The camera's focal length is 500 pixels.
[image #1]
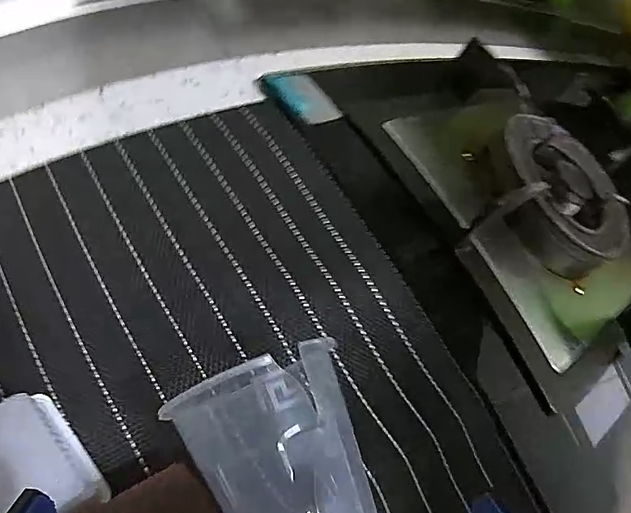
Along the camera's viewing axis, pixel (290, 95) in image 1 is 12 in out.
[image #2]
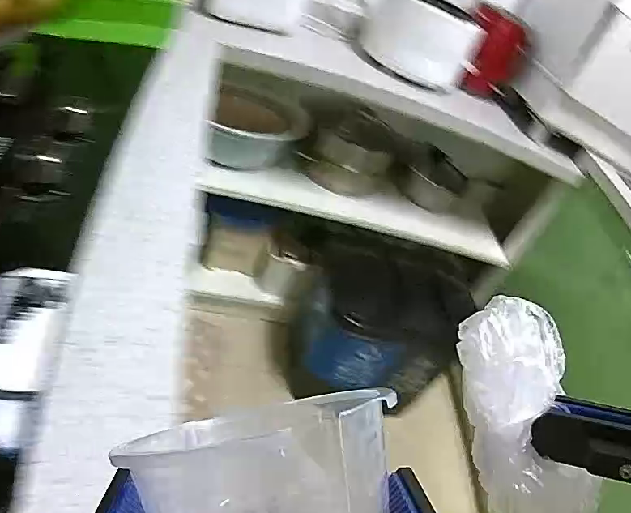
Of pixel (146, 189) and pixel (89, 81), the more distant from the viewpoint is pixel (89, 81).
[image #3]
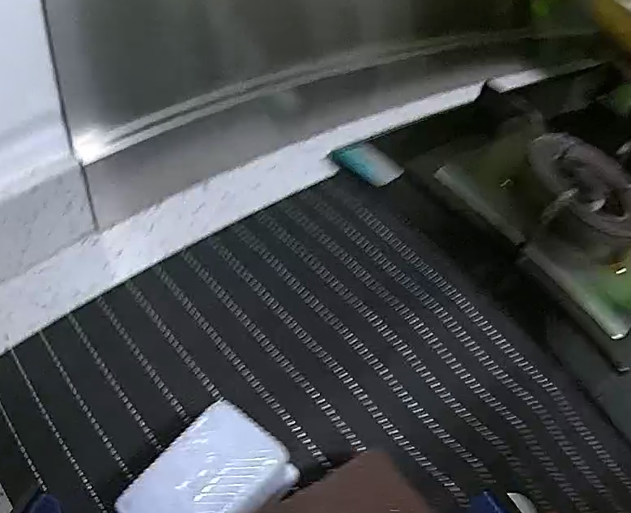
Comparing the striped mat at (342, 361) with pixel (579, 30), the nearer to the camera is the striped mat at (342, 361).
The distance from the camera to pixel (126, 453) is 8 in.
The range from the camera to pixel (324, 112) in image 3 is 16 in.
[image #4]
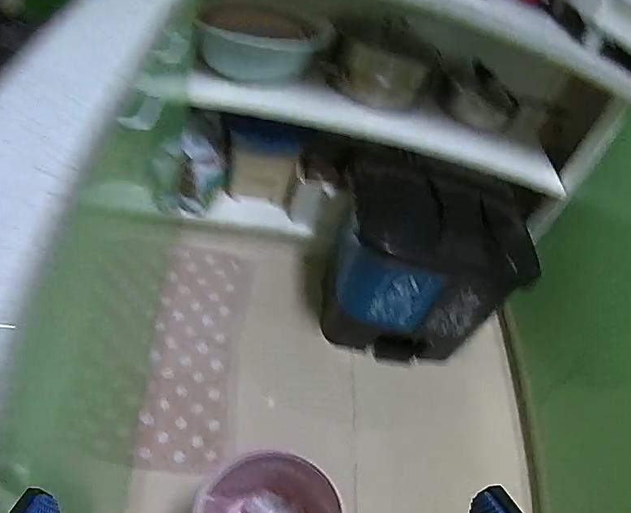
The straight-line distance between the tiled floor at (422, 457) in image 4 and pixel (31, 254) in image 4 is 39 in.
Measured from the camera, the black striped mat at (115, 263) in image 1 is 8 in away.
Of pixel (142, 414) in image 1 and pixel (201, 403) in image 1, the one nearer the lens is pixel (201, 403) in image 1.
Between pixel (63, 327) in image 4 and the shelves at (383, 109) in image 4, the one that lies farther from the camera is the shelves at (383, 109) in image 4.
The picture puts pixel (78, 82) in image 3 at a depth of 9 in.
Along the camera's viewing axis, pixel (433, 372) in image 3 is 11 in out.
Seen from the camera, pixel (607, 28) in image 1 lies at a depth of 23 in.
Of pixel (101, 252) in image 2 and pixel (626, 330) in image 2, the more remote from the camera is pixel (626, 330) in image 2.
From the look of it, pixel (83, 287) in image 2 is 14 in from the camera.
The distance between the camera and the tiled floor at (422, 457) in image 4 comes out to 40 in.
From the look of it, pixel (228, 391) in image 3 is 10 in from the camera.
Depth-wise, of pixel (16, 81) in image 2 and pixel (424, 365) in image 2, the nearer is pixel (16, 81) in image 2.
